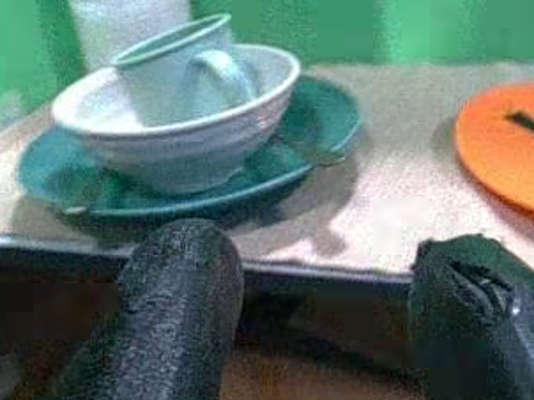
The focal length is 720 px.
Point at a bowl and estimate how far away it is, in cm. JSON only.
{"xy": [179, 158], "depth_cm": 40.9}
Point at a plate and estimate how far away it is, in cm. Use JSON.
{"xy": [320, 117], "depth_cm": 49.8}
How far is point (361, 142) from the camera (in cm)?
51.0
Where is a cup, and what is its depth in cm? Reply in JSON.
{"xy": [183, 75], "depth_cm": 42.2}
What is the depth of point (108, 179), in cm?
46.6
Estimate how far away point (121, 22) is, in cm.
63.0
